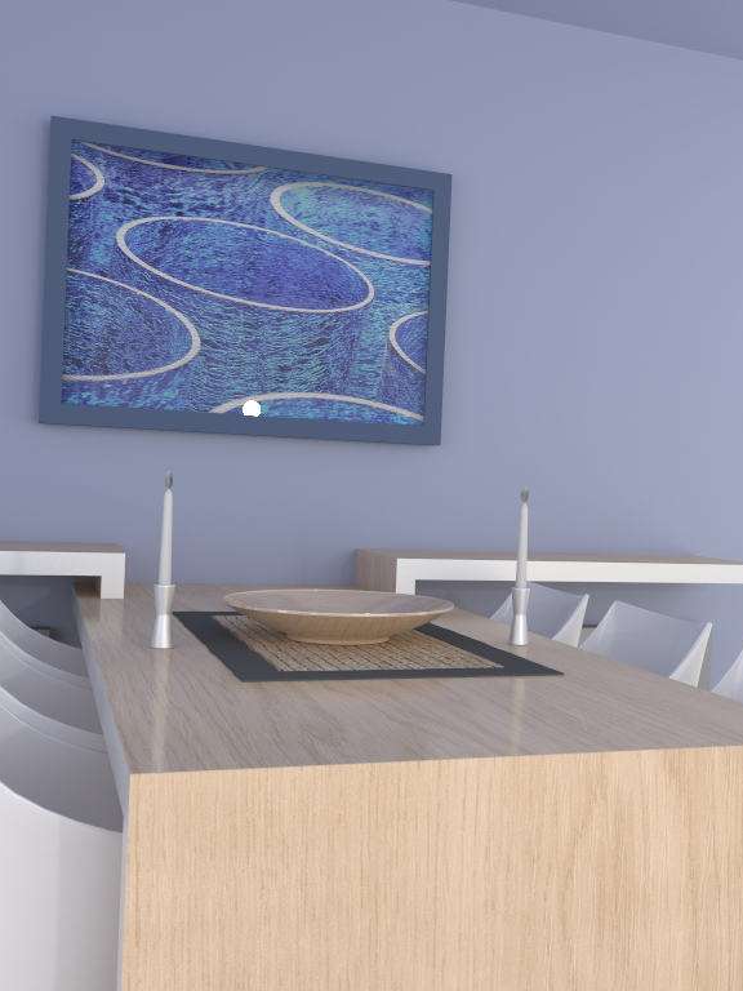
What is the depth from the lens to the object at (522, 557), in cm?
251.3
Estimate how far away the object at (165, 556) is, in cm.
224.3
